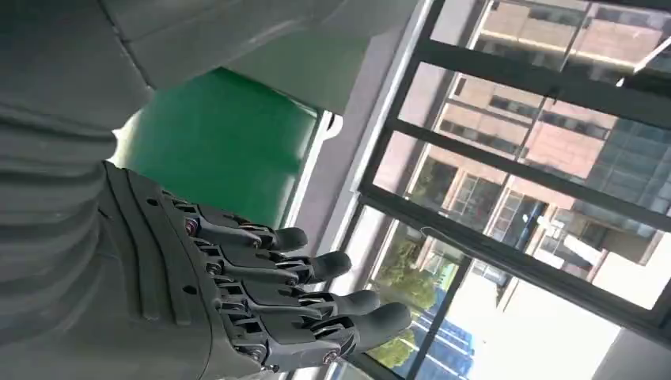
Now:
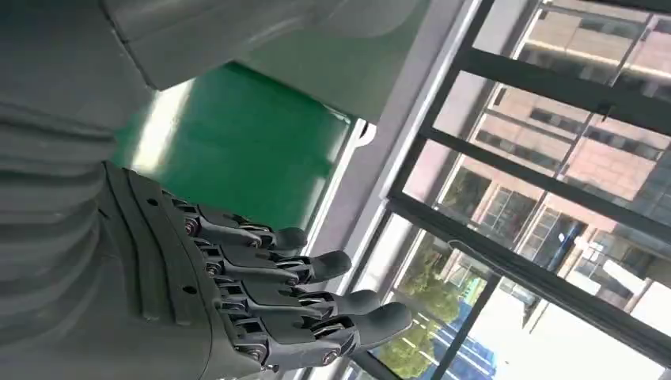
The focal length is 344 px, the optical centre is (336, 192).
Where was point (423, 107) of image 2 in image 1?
[387, 99]
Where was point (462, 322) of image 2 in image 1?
[438, 307]
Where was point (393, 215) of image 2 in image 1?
[366, 208]
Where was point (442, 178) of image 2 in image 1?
[410, 168]
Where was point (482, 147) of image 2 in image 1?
[447, 136]
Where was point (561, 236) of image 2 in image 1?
[525, 217]
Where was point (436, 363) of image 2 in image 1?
[417, 349]
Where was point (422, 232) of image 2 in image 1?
[395, 222]
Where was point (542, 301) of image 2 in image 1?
[512, 279]
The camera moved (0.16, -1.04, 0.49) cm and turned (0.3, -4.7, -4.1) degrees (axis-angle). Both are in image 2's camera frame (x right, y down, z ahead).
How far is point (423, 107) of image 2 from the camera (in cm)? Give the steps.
Same point in image 1: (387, 99)
Lens distortion: small
With the camera's turn undone = (387, 99) rotated by (-0.3, 4.7, 4.1) degrees = (423, 104)
Parallax in y = 104 - 107 = -3 px, too small to triangulate
Estimated depth ≈ 233.7 cm
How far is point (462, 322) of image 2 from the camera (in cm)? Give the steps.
Same point in image 1: (438, 307)
Lens distortion: small
With the camera's turn undone = (438, 307) rotated by (-0.3, 4.7, 4.1) degrees = (461, 320)
Parallax in y = 320 - 322 = -2 px, too small to triangulate
Estimated depth ≈ 233.4 cm
